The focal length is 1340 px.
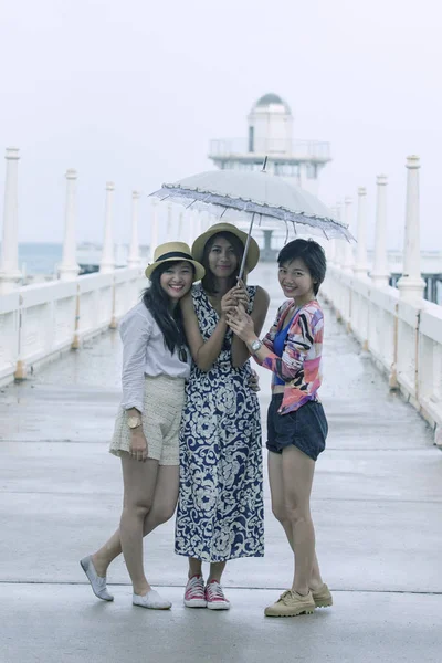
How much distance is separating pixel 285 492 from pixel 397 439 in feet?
18.4

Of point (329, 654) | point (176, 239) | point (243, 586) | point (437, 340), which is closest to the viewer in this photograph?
point (329, 654)

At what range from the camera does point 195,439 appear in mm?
5809

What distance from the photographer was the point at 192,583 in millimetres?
5961

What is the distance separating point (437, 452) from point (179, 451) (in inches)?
197

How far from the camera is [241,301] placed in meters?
5.76

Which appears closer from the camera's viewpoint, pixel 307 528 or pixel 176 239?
pixel 307 528

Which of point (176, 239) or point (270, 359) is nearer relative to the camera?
point (270, 359)

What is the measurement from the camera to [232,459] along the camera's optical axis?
589cm

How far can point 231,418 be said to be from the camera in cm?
586

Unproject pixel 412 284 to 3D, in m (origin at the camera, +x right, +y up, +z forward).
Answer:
(2.13, 0.52, 14.88)

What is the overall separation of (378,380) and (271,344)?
33.4ft

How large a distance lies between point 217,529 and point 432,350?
6898 millimetres

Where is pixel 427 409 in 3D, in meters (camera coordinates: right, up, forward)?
(1.89, -0.71, 12.26)

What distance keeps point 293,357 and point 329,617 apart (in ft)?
3.80

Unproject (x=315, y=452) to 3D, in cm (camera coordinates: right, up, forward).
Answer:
(41, -52, 579)

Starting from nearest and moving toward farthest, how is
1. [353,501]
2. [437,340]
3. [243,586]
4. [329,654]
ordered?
1. [329,654]
2. [243,586]
3. [353,501]
4. [437,340]

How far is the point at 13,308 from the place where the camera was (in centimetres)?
1451

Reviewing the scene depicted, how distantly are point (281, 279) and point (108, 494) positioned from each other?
309 cm

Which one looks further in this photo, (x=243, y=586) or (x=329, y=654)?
(x=243, y=586)

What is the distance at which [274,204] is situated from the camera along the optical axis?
5738mm

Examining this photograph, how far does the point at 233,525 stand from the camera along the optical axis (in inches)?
234

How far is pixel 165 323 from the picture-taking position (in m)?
5.80
